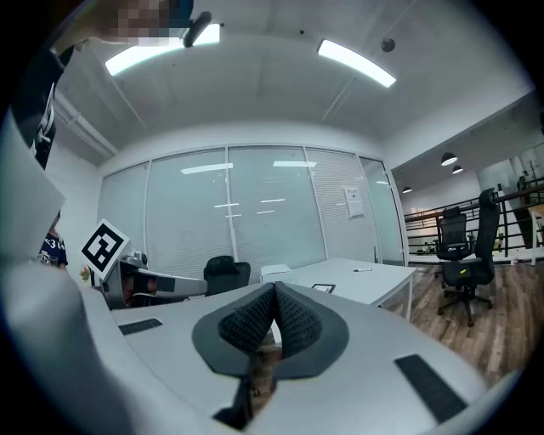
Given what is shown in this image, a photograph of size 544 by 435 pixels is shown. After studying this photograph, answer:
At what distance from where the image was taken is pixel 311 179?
5.703 feet

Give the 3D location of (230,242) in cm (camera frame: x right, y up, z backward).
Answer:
(-49.1, -28.4, -139.7)

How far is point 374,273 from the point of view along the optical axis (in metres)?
0.804

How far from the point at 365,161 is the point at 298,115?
1.634 m

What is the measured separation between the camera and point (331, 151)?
194.8 centimetres

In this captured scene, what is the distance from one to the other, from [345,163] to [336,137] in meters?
0.568

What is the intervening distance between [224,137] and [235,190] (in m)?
0.848

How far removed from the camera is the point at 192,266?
4.129 feet

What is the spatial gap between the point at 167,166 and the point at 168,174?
0.122m

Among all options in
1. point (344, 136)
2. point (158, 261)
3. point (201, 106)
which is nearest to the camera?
point (158, 261)

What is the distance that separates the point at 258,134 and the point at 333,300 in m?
2.075

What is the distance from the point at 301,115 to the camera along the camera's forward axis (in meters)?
1.935

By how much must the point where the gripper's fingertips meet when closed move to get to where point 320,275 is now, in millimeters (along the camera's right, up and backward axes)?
(428, -475, -966)

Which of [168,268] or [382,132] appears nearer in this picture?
[168,268]

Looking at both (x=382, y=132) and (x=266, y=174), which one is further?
(x=382, y=132)

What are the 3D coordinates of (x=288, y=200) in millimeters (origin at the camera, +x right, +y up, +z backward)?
(180, 209, -1613)

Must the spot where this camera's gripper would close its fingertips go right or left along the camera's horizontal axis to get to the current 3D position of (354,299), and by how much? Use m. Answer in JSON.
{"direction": "right", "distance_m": 0.452}

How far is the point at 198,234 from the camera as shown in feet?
4.367

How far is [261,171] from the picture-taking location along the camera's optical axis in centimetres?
159.9

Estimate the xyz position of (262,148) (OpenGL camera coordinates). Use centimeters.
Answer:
(-16.8, 96.5, -166.3)

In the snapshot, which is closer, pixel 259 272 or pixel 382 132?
pixel 259 272

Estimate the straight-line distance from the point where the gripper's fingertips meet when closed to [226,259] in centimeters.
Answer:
119.9

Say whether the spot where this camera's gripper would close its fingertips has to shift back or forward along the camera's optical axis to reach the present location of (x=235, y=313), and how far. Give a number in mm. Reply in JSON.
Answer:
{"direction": "back", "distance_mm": 38}

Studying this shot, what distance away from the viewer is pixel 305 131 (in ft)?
6.213

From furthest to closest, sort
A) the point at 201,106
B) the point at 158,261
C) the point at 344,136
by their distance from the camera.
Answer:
the point at 344,136 → the point at 201,106 → the point at 158,261

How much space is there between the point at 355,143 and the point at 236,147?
2.313 meters

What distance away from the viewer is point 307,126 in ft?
6.311
